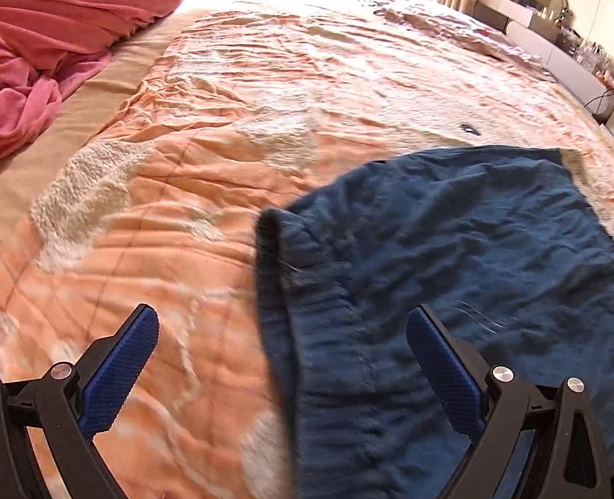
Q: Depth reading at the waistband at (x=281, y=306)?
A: 16.4 cm.
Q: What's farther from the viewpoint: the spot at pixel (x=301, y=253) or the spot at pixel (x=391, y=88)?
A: The spot at pixel (x=391, y=88).
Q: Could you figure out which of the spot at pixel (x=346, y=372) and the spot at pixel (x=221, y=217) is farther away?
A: The spot at pixel (x=221, y=217).
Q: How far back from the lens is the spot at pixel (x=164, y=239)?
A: 18.9 cm.
